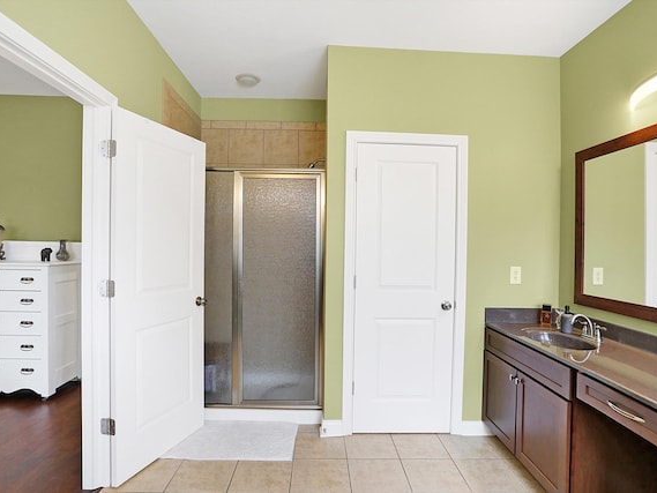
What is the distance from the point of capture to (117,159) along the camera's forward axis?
1.84 metres

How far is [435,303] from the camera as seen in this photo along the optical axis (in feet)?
7.97

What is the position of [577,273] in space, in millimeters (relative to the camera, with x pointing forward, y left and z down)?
(2268, -1632, 174)

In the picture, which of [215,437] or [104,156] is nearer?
[104,156]

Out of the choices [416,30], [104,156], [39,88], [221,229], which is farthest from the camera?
[39,88]

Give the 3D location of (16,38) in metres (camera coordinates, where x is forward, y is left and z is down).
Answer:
(1.28, 1.15, -0.77)

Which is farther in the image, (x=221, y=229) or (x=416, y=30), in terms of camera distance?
(x=221, y=229)

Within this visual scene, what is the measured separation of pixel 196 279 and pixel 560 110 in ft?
9.31

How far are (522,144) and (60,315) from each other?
3965mm

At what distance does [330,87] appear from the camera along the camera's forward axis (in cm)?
239

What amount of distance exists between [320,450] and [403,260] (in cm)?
137

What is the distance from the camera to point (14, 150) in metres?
3.34

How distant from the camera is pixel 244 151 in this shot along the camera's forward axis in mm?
3355

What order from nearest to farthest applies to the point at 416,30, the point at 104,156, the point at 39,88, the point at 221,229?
the point at 104,156 < the point at 416,30 < the point at 221,229 < the point at 39,88

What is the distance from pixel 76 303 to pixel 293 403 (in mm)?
2223

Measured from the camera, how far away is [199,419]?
2.50m

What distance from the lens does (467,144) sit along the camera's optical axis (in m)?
2.43

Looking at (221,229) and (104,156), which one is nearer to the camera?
(104,156)

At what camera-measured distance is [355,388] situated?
2.42 m

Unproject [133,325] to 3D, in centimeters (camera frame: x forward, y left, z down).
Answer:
(195, 109, 44)

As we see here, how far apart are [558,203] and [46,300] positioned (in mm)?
4067

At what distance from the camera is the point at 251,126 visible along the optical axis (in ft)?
11.0

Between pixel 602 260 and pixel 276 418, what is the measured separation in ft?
8.03
